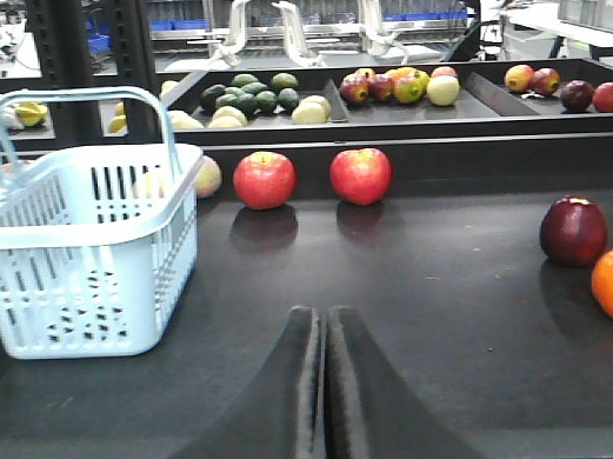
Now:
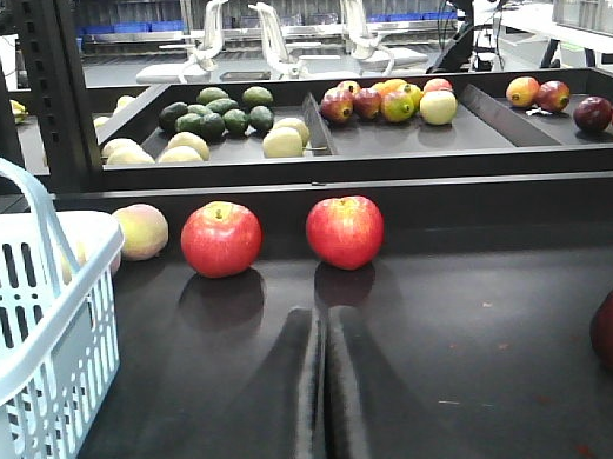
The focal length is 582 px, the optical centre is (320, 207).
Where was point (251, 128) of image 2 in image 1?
[279, 108]
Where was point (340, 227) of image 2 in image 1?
[357, 170]
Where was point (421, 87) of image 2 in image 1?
[429, 73]
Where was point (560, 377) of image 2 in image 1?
[516, 265]
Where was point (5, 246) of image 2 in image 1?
[118, 168]
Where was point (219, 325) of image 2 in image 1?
[265, 237]
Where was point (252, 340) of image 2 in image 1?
[290, 246]
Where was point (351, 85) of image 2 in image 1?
[367, 71]
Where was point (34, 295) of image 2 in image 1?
[136, 205]
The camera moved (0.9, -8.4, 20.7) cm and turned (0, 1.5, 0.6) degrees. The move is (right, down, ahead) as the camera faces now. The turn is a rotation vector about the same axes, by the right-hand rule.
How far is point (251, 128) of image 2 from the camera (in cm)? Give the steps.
Match in image 1: (279, 108)
Lens distortion: small
Without the rotation = (279, 108) rotated by (0, -1.5, -0.6) degrees = (263, 108)
Parallax in y = 108 − 128 = -20 px
Pixels from centre = 108 − 207 = -99 px
Depth = (focal length × move down − pixels from centre × move ahead) / parallax = (582 × (-8.4) − (-99) × 20.7) / (-20) = (-4888.8 − (-2049.3)) / (-20) = -2839.5 / (-20) = 142.0 cm
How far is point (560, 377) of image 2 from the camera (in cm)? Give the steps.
Match in image 1: (516, 265)
Lens distortion: small
Without the rotation = (516, 265) rotated by (0, -1.5, -0.6) degrees = (500, 263)
Parallax in y = 263 − 377 = -114 px
Pixels from centre = 263 − 207 = 56 px
Depth = (focal length × move down − pixels from centre × move ahead) / parallax = (582 × (-8.4) − 56 × 20.7) / (-114) = (-4888.8 − 1159.2) / (-114) = -6048 / (-114) = 53.1 cm
